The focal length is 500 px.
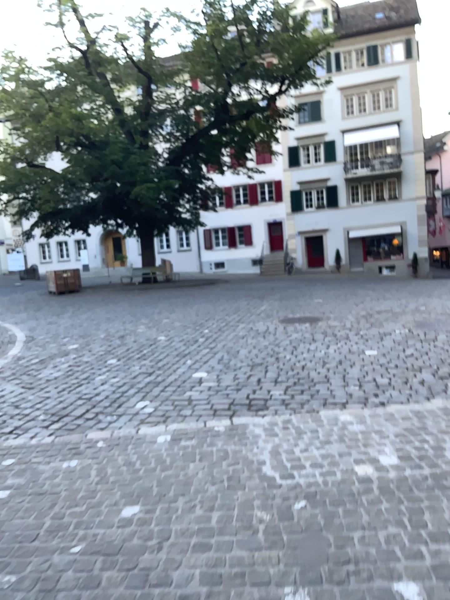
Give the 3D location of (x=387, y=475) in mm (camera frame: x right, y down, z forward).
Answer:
(930, 1042, 2873)

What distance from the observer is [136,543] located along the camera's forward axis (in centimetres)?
234

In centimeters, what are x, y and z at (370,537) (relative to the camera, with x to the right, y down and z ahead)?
(67, 111, 230)

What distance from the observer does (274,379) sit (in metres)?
4.89

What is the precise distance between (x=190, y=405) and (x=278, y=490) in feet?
5.90

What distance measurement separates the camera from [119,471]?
3.16 meters

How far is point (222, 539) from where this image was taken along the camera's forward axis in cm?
234

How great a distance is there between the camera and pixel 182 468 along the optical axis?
3.14m

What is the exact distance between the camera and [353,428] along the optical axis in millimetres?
3646

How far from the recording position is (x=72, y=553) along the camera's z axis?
2.30 metres

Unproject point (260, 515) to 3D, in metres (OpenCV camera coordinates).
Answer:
(0.18, 1.11, 2.52)

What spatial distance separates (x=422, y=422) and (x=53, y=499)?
254cm

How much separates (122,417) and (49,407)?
0.84m

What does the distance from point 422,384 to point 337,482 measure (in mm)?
1726

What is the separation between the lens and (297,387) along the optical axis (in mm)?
4629

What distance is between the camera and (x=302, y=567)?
211 centimetres
